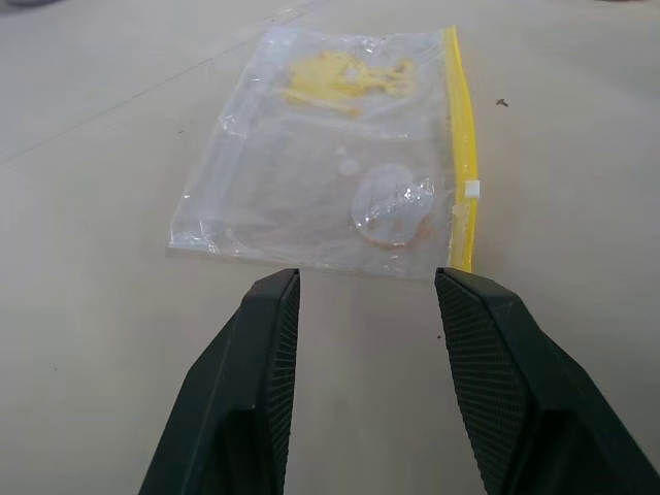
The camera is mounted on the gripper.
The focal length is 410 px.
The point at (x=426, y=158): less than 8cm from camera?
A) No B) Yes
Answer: A
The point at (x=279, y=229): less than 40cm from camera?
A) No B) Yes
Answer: B
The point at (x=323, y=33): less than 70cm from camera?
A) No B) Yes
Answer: B
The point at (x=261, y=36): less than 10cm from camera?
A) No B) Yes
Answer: A
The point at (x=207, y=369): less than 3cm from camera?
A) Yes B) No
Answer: B
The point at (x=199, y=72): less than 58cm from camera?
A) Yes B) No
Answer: A
